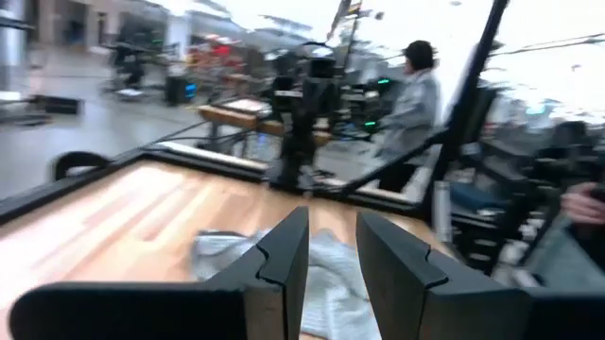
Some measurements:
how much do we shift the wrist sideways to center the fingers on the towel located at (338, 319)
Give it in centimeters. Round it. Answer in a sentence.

I need to move sideways to line up with the towel located at (338, 319), and the move is 3 cm right.

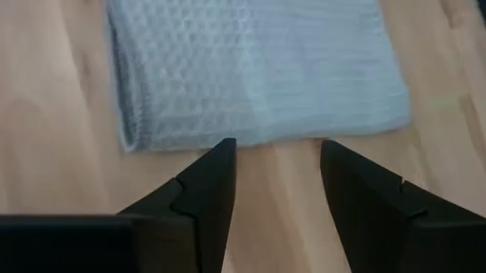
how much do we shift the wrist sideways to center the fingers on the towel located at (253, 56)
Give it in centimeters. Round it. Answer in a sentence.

I need to move sideways to line up with the towel located at (253, 56), and the move is 1 cm left.

